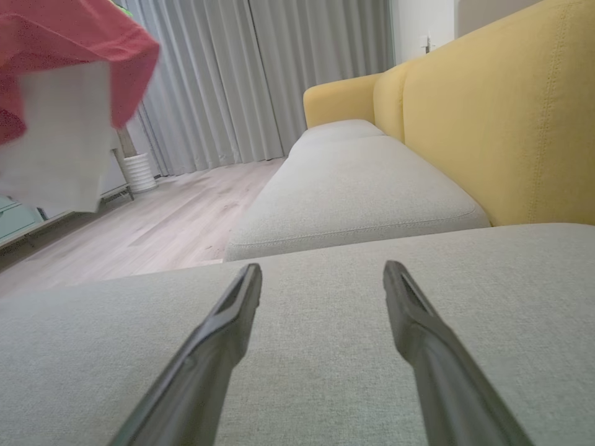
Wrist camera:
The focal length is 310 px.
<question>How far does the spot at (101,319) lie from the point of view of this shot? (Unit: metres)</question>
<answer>That's 0.371 metres.</answer>
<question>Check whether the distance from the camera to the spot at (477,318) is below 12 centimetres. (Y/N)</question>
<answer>N</answer>
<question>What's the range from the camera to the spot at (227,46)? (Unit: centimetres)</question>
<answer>That's 346.2 centimetres.</answer>
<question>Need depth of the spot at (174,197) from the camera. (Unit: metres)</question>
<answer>About 2.758 metres.</answer>
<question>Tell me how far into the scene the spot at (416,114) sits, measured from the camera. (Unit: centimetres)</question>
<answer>The depth is 121.5 centimetres.</answer>
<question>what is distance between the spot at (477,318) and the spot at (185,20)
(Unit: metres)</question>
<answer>Around 4.104 metres, point to point.</answer>
